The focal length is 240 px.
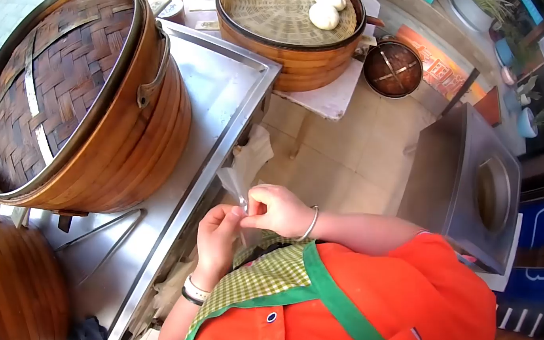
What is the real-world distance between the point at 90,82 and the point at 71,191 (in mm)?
141

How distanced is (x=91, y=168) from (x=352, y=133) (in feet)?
4.710

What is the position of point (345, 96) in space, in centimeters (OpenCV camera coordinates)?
(22.3, -21.6, 67.7)

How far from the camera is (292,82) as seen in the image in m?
0.636

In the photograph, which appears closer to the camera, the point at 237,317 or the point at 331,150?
the point at 237,317

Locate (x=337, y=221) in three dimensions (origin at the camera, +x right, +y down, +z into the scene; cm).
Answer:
(9.8, 7.6, 34.4)

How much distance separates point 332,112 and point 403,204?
2.474 ft

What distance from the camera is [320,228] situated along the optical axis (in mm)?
343

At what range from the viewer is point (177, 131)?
1.371 ft

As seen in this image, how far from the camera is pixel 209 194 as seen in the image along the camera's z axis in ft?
2.007

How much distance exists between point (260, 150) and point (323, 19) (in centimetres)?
41.1

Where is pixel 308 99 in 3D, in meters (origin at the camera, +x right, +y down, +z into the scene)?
(0.105, -0.200, 0.667)

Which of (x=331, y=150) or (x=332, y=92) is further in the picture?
(x=331, y=150)

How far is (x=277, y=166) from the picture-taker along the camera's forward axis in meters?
1.373

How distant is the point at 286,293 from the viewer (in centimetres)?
22.3

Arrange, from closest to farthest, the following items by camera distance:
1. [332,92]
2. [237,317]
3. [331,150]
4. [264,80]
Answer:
[237,317], [264,80], [332,92], [331,150]

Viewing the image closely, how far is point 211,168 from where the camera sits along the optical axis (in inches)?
18.40

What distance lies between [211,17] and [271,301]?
35.60 inches

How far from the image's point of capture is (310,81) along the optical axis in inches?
25.05

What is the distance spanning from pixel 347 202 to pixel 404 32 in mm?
1123

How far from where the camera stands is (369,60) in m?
1.373

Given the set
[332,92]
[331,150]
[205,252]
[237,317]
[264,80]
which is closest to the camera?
[237,317]

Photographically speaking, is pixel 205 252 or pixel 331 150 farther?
pixel 331 150
